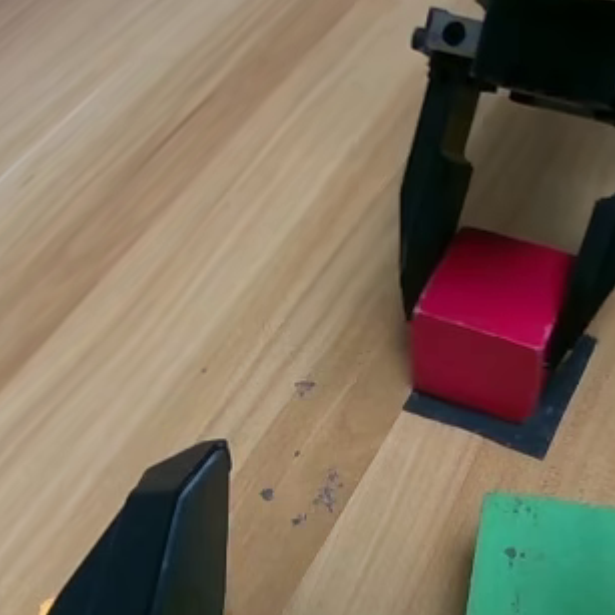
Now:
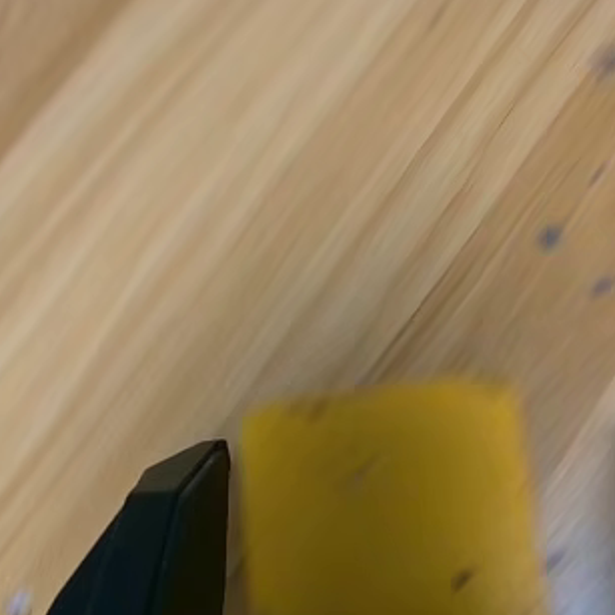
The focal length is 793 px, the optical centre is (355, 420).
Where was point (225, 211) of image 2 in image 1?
[66, 496]
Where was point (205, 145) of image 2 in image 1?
[56, 456]
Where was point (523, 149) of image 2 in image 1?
[253, 442]
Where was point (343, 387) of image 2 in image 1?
hidden
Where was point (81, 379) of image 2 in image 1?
out of view
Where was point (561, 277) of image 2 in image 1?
[274, 517]
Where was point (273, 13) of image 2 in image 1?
[104, 374]
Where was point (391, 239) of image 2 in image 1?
hidden
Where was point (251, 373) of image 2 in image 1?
hidden
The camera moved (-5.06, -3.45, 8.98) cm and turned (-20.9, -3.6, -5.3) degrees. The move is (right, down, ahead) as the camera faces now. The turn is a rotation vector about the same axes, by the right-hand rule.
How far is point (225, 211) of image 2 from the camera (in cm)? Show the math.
Same point in image 1: (66, 496)
Lens distortion: small
With the camera's turn undone = (66, 496) rotated by (20.9, 3.6, 5.3) degrees = (120, 177)
Shift in x = 120 - 225 = -105 px
Pixels from centre = 120 - 355 = -235 px
Depth = (focal length * move right - pixels from centre * move ahead) / shift = (793 * (-5.06) - (-235) * 8.98) / (-105) = (-4012.58 - (-2110.3)) / (-105) = -1902.28 / (-105) = 18.1 cm
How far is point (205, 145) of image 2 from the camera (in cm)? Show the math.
Same point in image 1: (56, 456)
Lens distortion: small
With the camera's turn undone = (56, 456) rotated by (20.9, 3.6, 5.3) degrees = (108, 133)
Shift in x = 108 - 205 = -97 px
Pixels from centre = 108 - 355 = -247 px
Depth = (focal length * move right - pixels from centre * move ahead) / shift = (793 * (-5.06) - (-247) * 8.98) / (-97) = (-4012.58 - (-2218.06)) / (-97) = -1794.52 / (-97) = 18.5 cm
